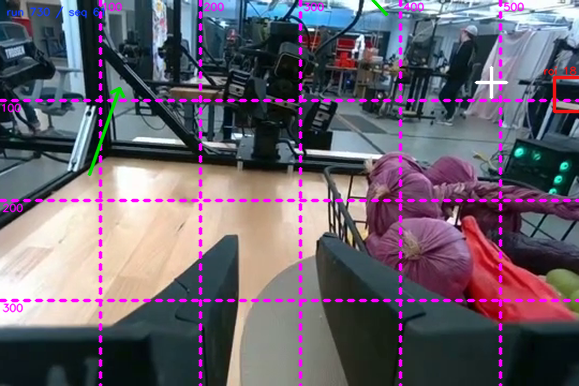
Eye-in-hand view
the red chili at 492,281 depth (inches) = 7.3
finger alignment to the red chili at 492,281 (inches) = right by 4.7 / down by 2.1
